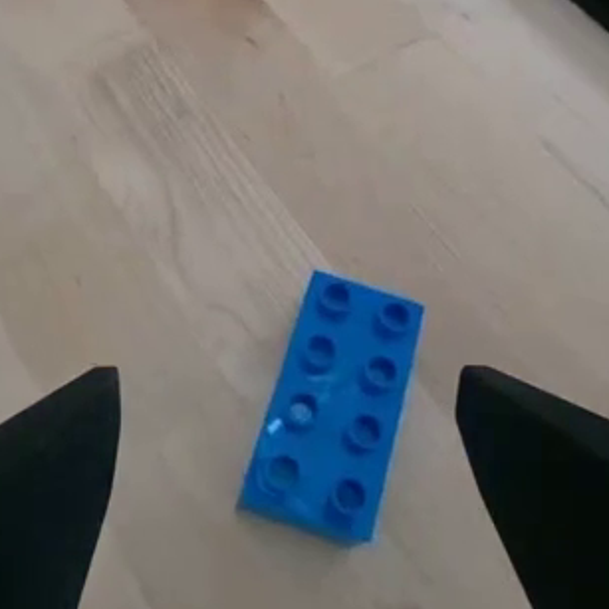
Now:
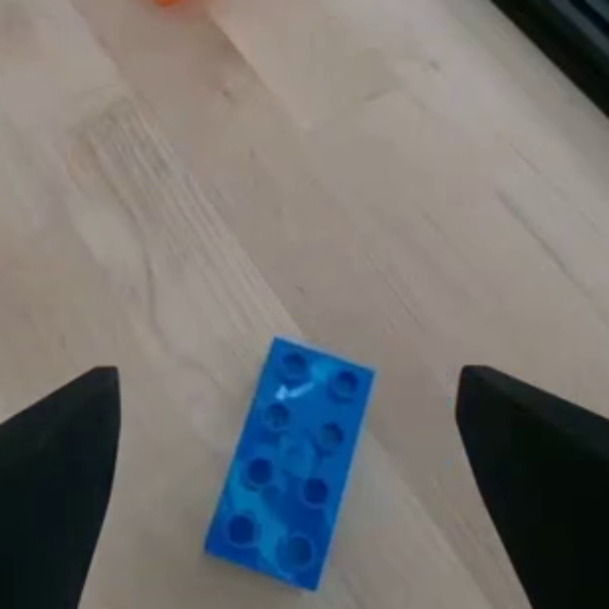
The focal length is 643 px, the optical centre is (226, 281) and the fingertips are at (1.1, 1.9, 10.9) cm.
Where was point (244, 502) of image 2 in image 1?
[286, 445]
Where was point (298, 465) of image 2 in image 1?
[345, 404]
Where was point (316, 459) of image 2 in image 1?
[365, 397]
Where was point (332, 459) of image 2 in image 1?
[383, 396]
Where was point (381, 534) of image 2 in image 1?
[438, 478]
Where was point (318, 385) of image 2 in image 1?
[364, 319]
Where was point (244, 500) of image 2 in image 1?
[284, 449]
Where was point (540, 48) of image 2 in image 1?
[575, 0]
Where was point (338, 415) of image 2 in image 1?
[387, 349]
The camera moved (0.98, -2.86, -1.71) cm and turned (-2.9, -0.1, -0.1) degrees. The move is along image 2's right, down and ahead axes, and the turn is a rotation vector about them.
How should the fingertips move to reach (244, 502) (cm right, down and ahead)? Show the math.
Same point in image 1: (286, 445)
Lens distortion: small
With the camera's turn undone = (286, 445) rotated by (2.9, 0.1, 0.1) degrees = (286, 411)
Parallax in y = 411 − 502 = -91 px
Pixels from centre = 411 − 281 = 130 px
Depth = (focal length × move down − pixels from centre × move ahead) / parallax = (643 × (-2.86) − 130 × (-1.71)) / (-91) = (-1838.98 − (-222.3)) / (-91) = -1616.68 / (-91) = 17.8 cm
Right of the camera = (x − centre x) × depth / focal length = (244 − 226) × 17.8 / 643 = 0.5 cm
Down from the camera = (y − centre y) × depth / focal length = (502 − 281) × 17.8 / 643 = 6.1 cm
Offset = (right, down, depth) − fingertips = (0.5, 6.1, 17.8) − (1.1, 1.9, 10.9) = (-0.6, 4.2, 6.9) cm
Would the fingertips close on that exact spot? no
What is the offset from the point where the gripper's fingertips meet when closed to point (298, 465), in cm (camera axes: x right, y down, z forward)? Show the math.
Same point in image 1: (345, 404)
Lens distortion: small
With the camera's turn undone = (345, 404) rotated by (2.9, 0.1, 0.1) degrees = (345, 371)
Parallax in y = 371 − 465 = -94 px
Pixels from centre = 371 − 281 = 90 px
Depth = (focal length × move down − pixels from centre × move ahead) / parallax = (643 × (-2.86) − 90 × (-1.71)) / (-94) = (-1838.98 − (-153.9)) / (-94) = -1685.08 / (-94) = 17.9 cm
Right of the camera = (x − centre x) × depth / focal length = (298 − 226) × 17.9 / 643 = 2.0 cm
Down from the camera = (y − centre y) × depth / focal length = (465 − 281) × 17.9 / 643 = 5.1 cm
Offset = (right, down, depth) − fingertips = (2.0, 5.1, 17.9) − (1.1, 1.9, 10.9) = (0.9, 3.2, 7.0) cm
Would the fingertips close on that exact spot? no
